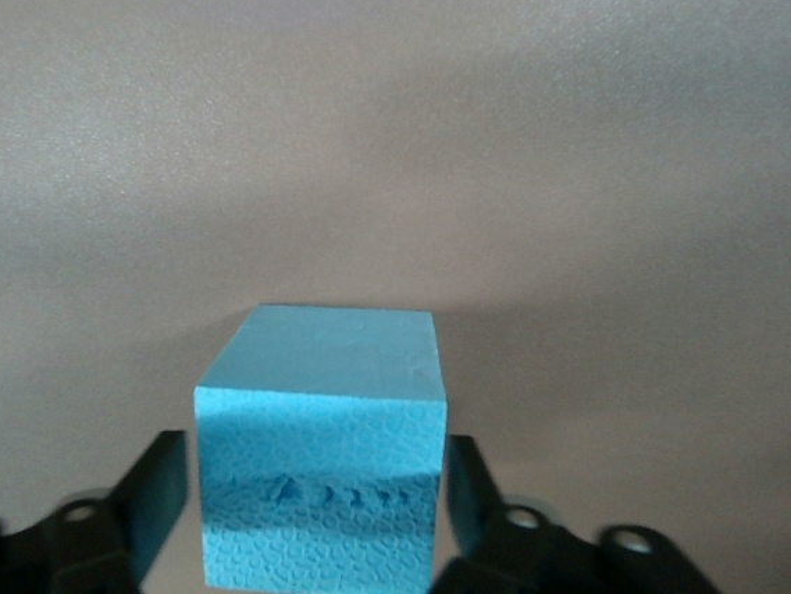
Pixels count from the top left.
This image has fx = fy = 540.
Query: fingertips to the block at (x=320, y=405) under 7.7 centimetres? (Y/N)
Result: Y
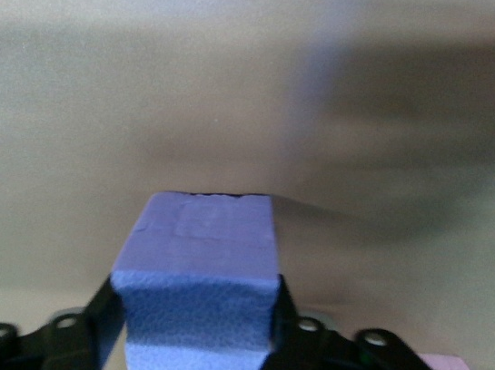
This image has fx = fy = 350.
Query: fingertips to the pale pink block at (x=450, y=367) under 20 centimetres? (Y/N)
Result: Y
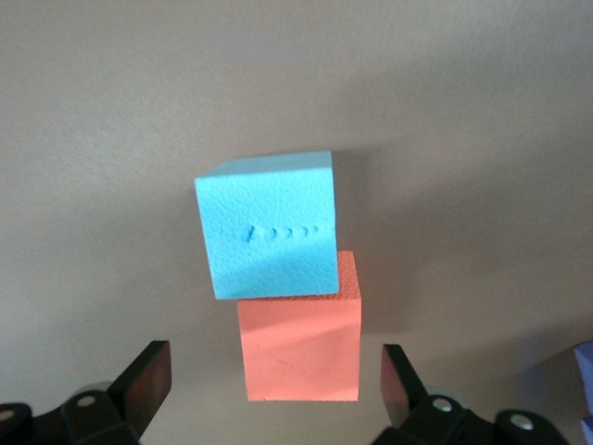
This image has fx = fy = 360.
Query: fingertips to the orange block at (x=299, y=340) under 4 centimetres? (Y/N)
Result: Y
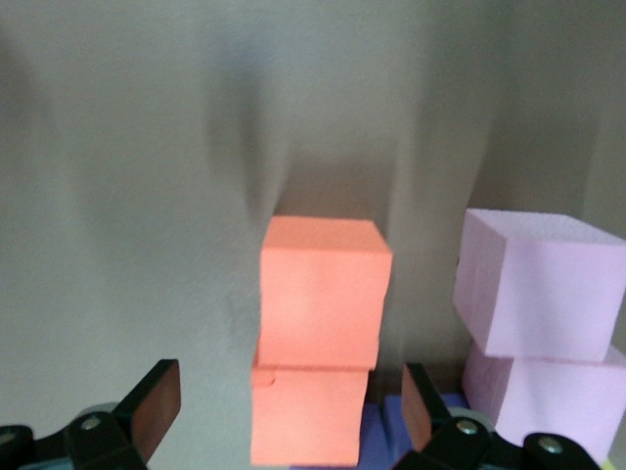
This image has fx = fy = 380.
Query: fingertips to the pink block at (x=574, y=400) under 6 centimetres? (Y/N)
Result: N
